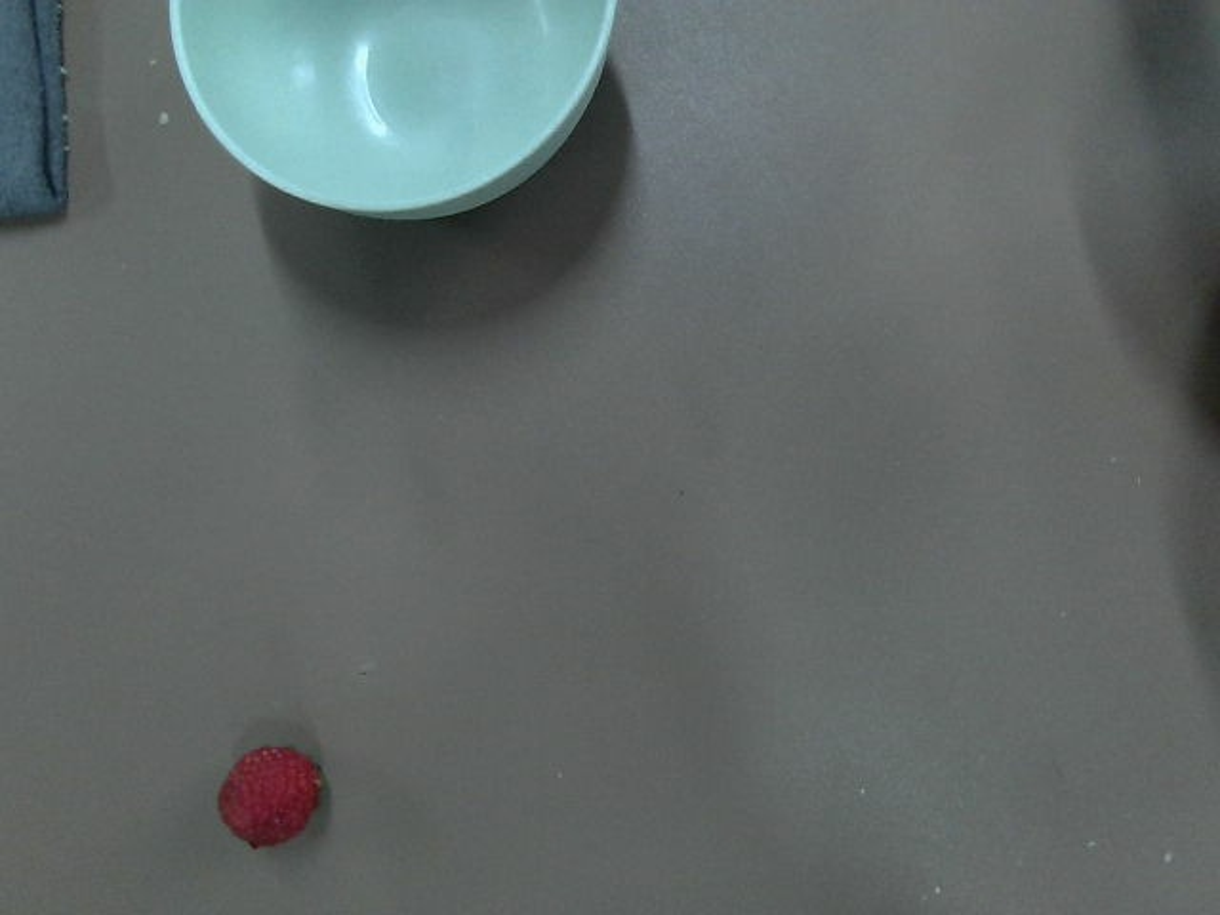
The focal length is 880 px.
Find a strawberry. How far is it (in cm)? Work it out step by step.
Pixel: (273, 786)
Edge pixels: (233, 770), (307, 820)
Size in pixels = sqrt((307 - 233)**2 + (820 - 770)**2) = 89 px
Physical size ~ 2.9 cm
Distance from the camera = focal length * physical size / size in pixels = 880 * 2.9 / 89 = 28.7 cm
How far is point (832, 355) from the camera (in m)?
0.29
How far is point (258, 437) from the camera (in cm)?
31.3
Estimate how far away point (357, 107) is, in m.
0.31
